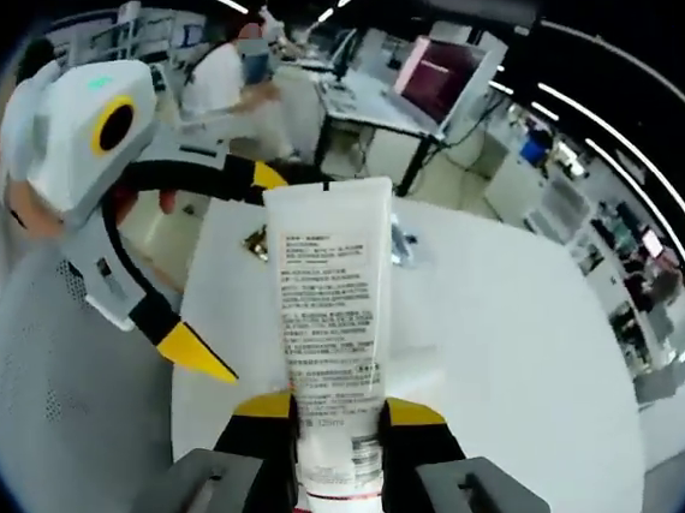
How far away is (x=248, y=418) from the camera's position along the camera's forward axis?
7.2 cm

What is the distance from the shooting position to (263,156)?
1.387m

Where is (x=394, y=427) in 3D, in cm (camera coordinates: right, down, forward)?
(1.9, 6.0, 7.5)

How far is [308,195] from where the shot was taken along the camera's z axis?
116 mm

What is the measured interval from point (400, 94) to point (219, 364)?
0.765 meters

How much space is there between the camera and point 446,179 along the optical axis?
260.7 centimetres

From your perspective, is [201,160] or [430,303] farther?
[430,303]

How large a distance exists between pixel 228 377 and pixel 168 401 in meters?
0.129

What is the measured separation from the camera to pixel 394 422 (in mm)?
77

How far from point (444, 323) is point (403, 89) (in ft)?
2.117

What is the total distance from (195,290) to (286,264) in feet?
0.674

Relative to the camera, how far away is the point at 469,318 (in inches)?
12.89

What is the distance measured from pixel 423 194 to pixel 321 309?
2272 mm

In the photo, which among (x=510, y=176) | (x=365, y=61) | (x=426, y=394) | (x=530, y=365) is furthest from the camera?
(x=365, y=61)

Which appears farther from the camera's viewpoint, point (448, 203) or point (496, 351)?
point (448, 203)

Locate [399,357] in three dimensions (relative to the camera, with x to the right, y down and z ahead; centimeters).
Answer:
(5.5, 9.5, 22.4)

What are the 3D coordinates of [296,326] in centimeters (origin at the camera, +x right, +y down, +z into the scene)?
(-1.9, 2.8, 9.9)

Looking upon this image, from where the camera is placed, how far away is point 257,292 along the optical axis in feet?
0.891

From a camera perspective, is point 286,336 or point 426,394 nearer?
point 286,336

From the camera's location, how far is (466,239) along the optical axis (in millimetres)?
473

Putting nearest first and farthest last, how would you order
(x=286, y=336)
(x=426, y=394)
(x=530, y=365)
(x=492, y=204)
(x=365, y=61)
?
1. (x=286, y=336)
2. (x=426, y=394)
3. (x=530, y=365)
4. (x=492, y=204)
5. (x=365, y=61)

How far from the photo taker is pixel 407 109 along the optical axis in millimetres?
555

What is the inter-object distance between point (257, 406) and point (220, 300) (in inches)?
7.79
